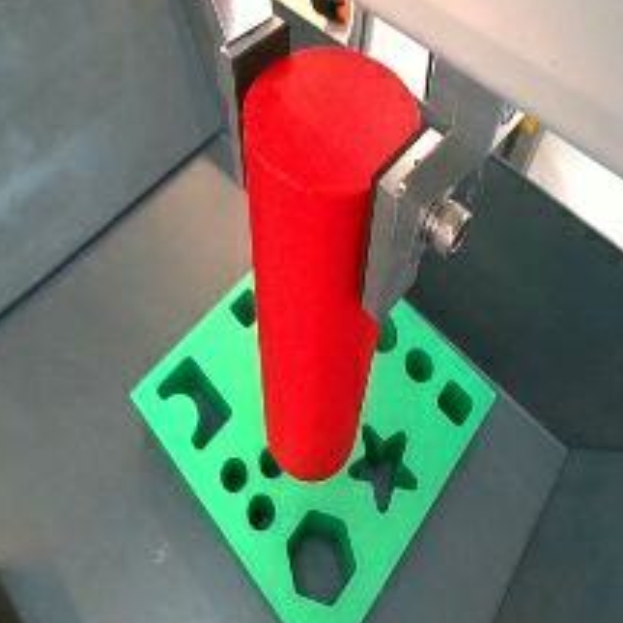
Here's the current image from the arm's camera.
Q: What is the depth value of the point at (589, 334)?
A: approx. 38.6 cm
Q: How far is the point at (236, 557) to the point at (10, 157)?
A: approx. 38.7 cm
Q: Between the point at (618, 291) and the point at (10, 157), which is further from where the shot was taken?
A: the point at (10, 157)
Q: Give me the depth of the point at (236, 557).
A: approx. 38.4 cm
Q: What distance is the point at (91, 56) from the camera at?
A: approx. 50.8 cm
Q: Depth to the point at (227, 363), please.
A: approx. 40.4 cm
